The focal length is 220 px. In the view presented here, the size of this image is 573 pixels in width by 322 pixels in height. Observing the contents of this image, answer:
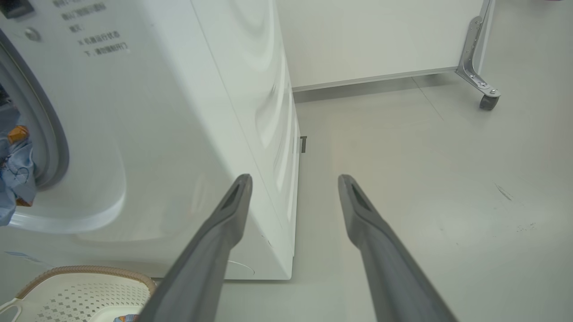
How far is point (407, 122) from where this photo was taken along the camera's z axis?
700 millimetres

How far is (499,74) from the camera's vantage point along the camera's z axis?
0.822m

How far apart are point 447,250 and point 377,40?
654 mm

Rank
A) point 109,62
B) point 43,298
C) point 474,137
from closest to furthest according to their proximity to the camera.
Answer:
point 109,62 < point 43,298 < point 474,137

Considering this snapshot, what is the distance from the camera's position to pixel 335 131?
740 millimetres

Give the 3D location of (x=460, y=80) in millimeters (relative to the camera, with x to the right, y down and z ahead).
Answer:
(691, -373, 841)

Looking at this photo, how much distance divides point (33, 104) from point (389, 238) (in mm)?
262

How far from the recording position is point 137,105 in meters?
0.141

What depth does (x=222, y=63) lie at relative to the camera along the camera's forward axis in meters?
0.186

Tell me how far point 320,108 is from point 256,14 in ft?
1.976

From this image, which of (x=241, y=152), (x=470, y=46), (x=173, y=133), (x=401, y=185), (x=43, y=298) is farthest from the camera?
(x=470, y=46)

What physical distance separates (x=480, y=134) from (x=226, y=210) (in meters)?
0.779

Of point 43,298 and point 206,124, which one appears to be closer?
point 206,124

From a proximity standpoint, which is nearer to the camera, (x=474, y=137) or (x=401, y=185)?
(x=401, y=185)

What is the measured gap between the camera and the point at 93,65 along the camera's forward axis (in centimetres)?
12.5

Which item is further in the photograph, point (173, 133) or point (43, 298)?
point (43, 298)

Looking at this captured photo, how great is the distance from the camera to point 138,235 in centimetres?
26.6

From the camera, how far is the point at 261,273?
1.195 ft

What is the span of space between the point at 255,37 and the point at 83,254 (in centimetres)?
40.6

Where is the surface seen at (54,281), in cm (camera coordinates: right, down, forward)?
(-37.5, 17.4, 34.5)

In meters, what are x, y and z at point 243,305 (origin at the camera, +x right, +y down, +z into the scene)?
(-0.073, 0.231, 0.392)

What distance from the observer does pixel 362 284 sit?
1.242ft

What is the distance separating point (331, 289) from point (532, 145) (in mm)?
636
